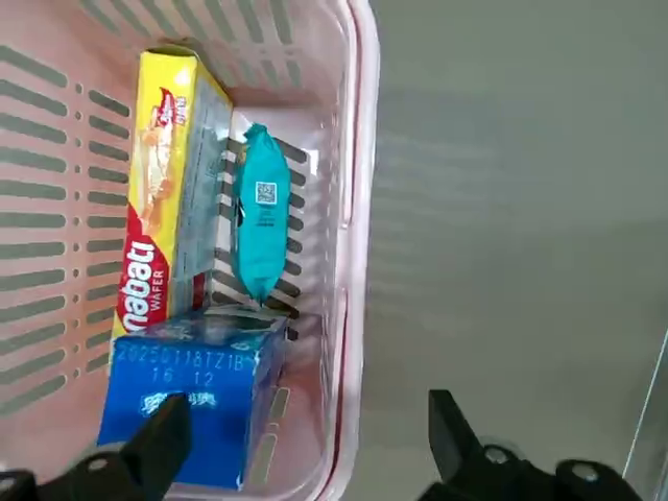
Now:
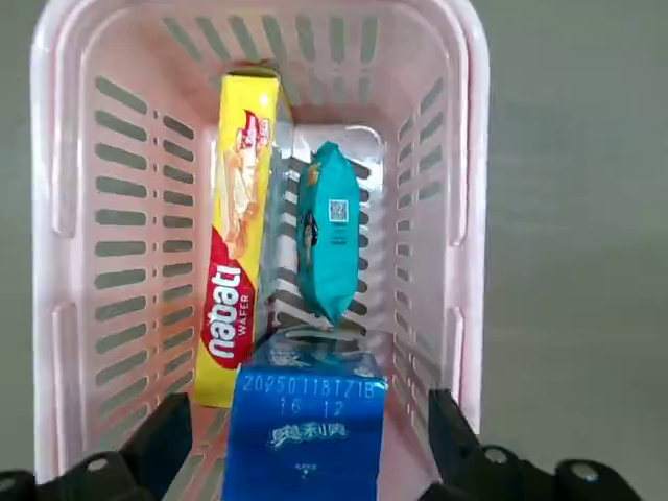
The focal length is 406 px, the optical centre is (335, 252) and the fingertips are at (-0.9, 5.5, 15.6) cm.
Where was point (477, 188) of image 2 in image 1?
[362, 169]
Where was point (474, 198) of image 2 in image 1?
[359, 179]
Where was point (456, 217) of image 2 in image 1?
[345, 198]
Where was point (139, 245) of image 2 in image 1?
[56, 219]
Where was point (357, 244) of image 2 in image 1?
[286, 227]
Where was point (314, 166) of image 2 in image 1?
[244, 147]
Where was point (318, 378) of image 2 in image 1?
[191, 350]
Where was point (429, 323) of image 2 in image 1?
[330, 304]
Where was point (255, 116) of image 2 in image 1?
[171, 94]
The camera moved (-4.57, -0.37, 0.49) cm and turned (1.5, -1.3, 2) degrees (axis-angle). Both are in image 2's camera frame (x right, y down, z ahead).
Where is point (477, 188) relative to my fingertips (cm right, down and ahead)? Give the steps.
In image 1: (362, 169)
Lens distortion: small
Without the rotation = (362, 169) rotated by (-1.5, 1.3, -2) degrees = (368, 179)
Disparity in x = 368 − 477 = -109 px
Pixels from centre = 368 − 335 = 33 px
Depth = (focal length × move right − pixels from centre × move ahead) / disparity = (406 × (-4.57) − 33 × 0.49) / (-109) = (-1855.42 − 16.17) / (-109) = -1871.59 / (-109) = 17.2 cm
Right of the camera = (x − centre x) × depth / focal length = (477 − 335) × 17.2 / 406 = 6.0 cm
Down from the camera = (y − centre y) × depth / focal length = (188 − 252) × 17.2 / 406 = -2.7 cm
Offset = (right, down, depth) − fingertips = (6.0, -2.7, 17.2) − (-0.9, 5.5, 15.6) = (6.9, -8.2, 1.6) cm
Between the fingers? no
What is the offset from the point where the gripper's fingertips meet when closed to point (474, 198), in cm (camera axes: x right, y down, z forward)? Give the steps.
In image 1: (359, 179)
Lens distortion: small
Without the rotation = (359, 179) rotated by (-1.5, 1.3, -2) degrees = (366, 189)
Disparity in x = 366 − 474 = -108 px
Pixels from centre = 366 − 335 = 31 px
Depth = (focal length × move right − pixels from centre × move ahead) / disparity = (406 × (-4.57) − 31 × 0.49) / (-108) = (-1855.42 − 15.19) / (-108) = -1870.61 / (-108) = 17.3 cm
Right of the camera = (x − centre x) × depth / focal length = (474 − 335) × 17.3 / 406 = 5.9 cm
Down from the camera = (y − centre y) × depth / focal length = (198 − 252) × 17.3 / 406 = -2.3 cm
Offset = (right, down, depth) − fingertips = (5.9, -2.3, 17.3) − (-0.9, 5.5, 15.6) = (6.8, -7.8, 1.7) cm
Between the fingers? no
